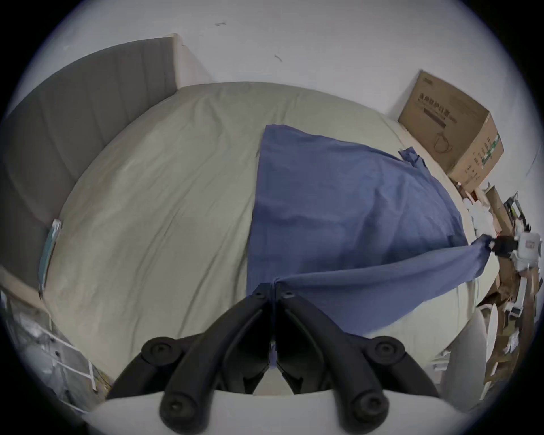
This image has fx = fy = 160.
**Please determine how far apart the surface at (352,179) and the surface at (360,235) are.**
About 0.123 meters

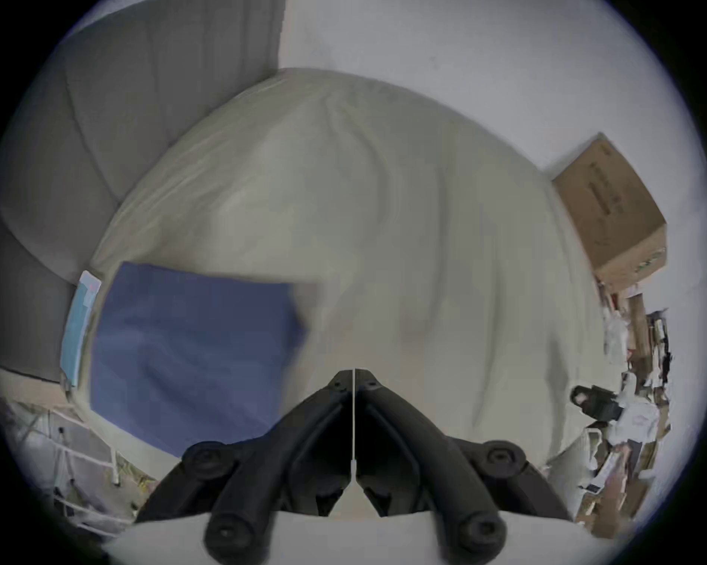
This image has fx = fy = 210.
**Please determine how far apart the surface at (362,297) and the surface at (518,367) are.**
About 0.291 meters

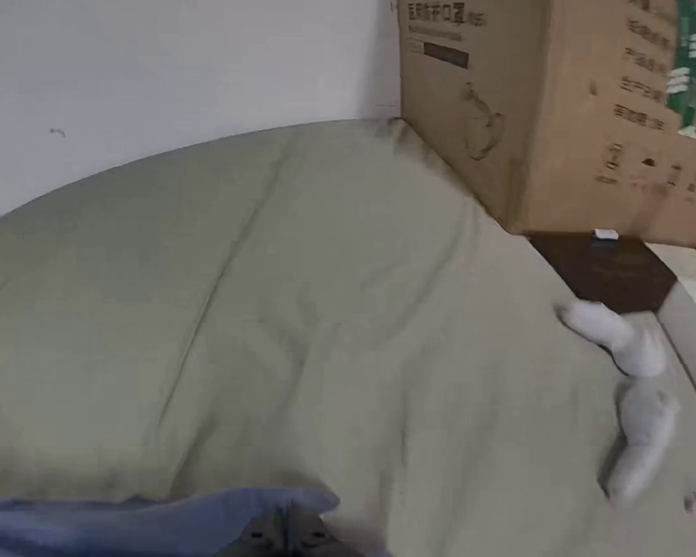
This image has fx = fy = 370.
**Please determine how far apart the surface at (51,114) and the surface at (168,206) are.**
About 0.594 meters

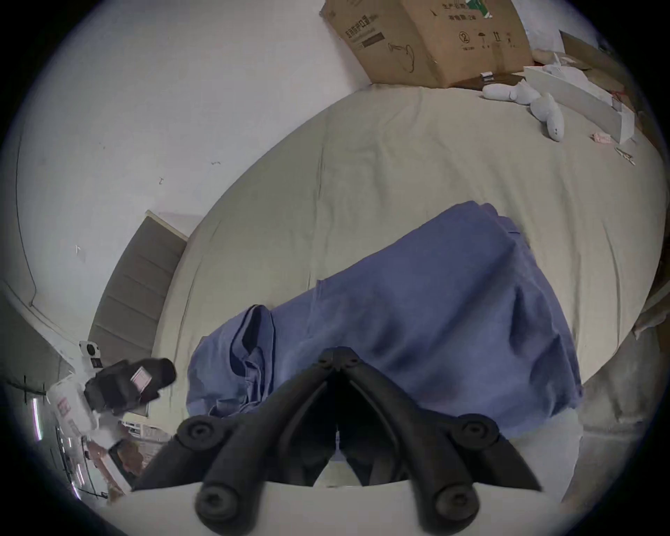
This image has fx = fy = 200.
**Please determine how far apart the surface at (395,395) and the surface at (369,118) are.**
About 0.554 meters

